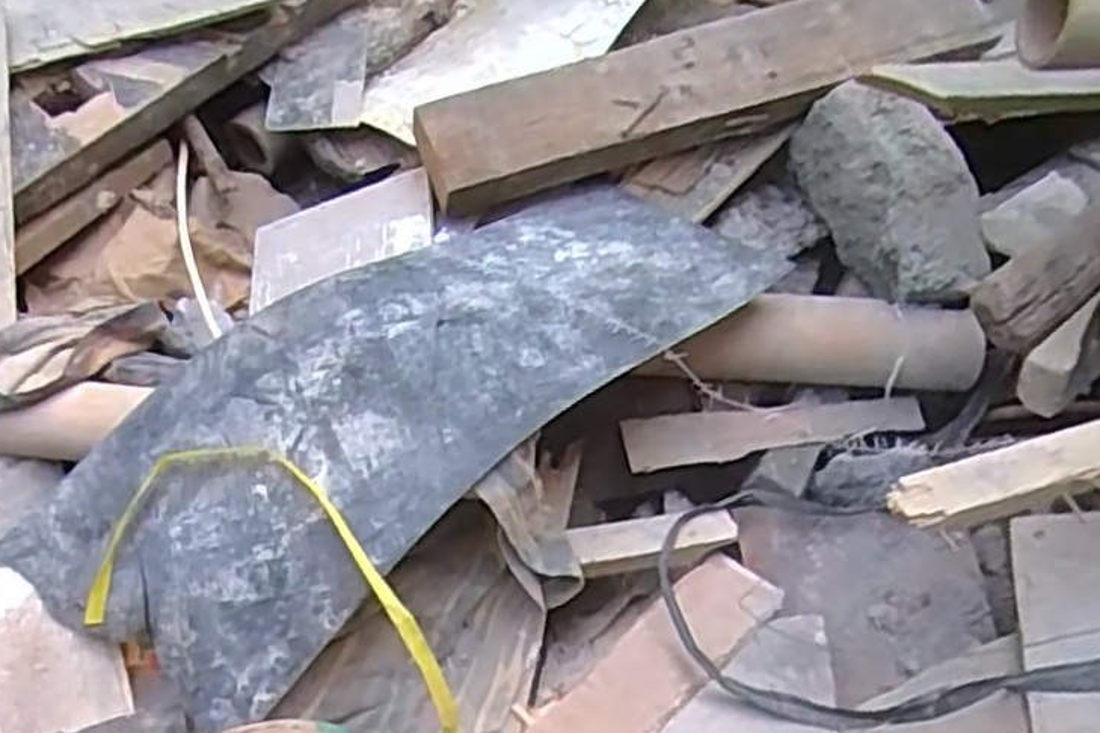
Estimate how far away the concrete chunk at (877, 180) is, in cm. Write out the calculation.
Endpoints: (836, 88), (954, 303)
Actual span: about 20.5 cm
Apparent span = sqrt((954 - 836)^2 + (303 - 88)^2) = 245 px
Focal length: about 1000 px
Distance from the camera = focal length * actual span / apparent span = 1000 * 20.5 / 245 = 83.7 cm
